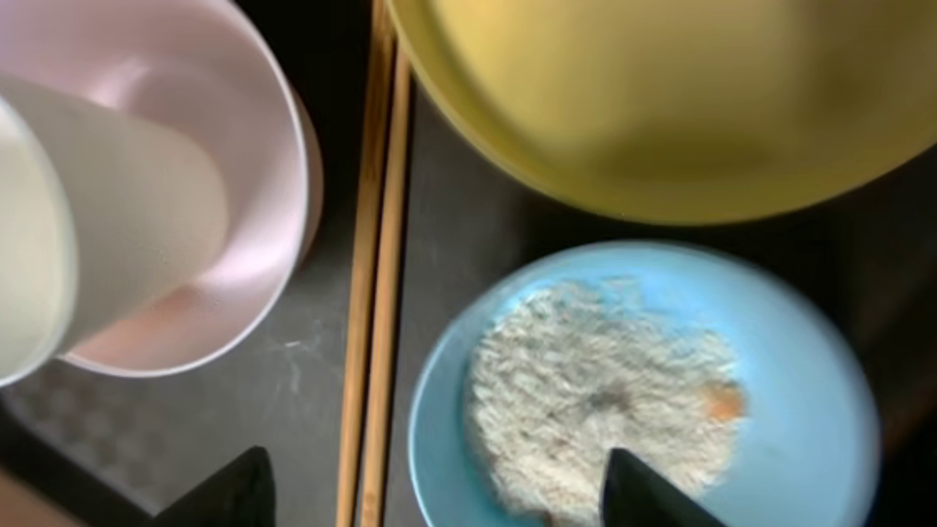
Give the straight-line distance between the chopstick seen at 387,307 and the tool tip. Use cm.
10.7cm
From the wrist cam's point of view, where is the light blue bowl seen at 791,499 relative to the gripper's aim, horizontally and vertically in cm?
Right by 10.5cm, down by 4.8cm
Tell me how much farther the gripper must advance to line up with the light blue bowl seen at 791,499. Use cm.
4.7cm
